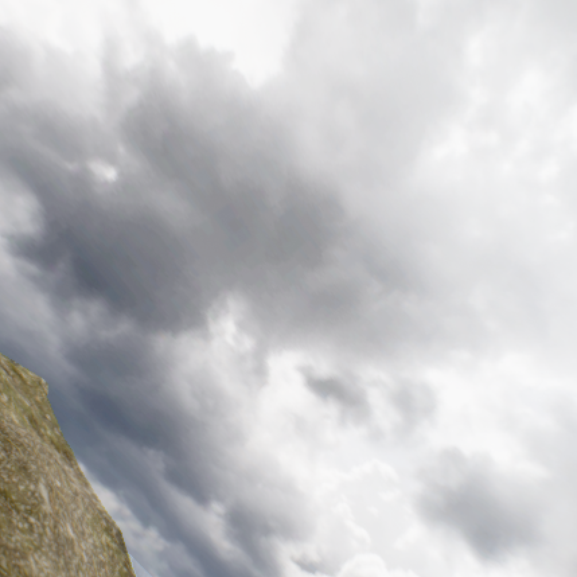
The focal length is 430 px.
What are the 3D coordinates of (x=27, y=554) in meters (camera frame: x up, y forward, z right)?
(-16.26, 25.62, -15.80)

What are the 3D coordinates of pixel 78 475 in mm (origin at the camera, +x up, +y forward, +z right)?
(-23233, 52275, -25737)

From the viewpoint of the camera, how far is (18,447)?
33152 millimetres

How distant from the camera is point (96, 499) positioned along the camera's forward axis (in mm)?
50130

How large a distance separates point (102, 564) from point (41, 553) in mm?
14446

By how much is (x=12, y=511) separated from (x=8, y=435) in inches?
319

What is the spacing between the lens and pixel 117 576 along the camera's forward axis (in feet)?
134

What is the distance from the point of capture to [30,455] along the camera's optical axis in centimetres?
3347

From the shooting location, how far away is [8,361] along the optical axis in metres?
60.6

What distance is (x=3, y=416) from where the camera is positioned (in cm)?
3577

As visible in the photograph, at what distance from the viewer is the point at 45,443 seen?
161ft

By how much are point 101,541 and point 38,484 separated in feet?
47.8

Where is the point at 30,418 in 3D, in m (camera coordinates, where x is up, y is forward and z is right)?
(-15.62, 50.52, -30.32)

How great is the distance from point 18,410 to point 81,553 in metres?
20.4

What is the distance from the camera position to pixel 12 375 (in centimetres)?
5825

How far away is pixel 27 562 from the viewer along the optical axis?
25106mm
